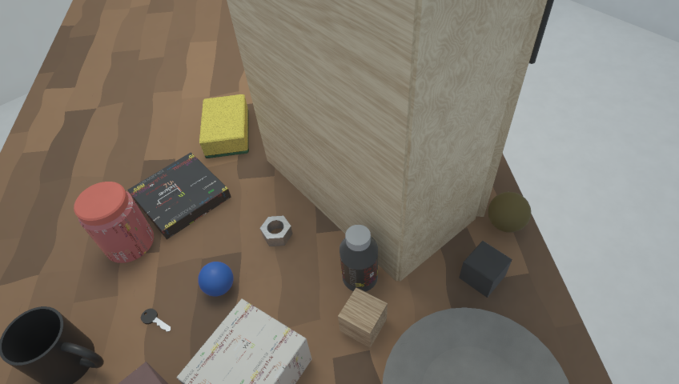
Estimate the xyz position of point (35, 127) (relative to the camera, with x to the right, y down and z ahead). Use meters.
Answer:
(-0.563, -0.119, 0.884)

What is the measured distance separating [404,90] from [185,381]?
375 mm

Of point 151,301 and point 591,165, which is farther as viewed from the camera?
point 591,165

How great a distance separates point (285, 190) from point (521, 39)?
41.5 cm

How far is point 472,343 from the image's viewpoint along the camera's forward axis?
22.54 inches

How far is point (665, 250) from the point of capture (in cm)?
167.2

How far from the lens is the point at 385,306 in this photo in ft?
1.867

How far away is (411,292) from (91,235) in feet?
1.401

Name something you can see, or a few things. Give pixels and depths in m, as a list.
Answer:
- bottle (359, 258): 0.574 m
- nut (274, 225): 0.697 m
- key (154, 318): 0.620 m
- mug (38, 338): 0.584 m

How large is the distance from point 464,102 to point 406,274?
267mm

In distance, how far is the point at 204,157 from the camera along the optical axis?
0.809 metres

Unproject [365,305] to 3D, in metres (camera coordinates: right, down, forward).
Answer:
(0.031, 0.136, 0.571)

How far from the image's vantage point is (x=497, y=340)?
56.9 centimetres

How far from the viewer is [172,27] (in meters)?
1.080

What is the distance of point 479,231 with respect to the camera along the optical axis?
2.234 feet

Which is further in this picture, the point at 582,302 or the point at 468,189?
the point at 582,302

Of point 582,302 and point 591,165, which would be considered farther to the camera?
point 591,165

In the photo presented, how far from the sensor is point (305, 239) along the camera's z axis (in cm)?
68.9
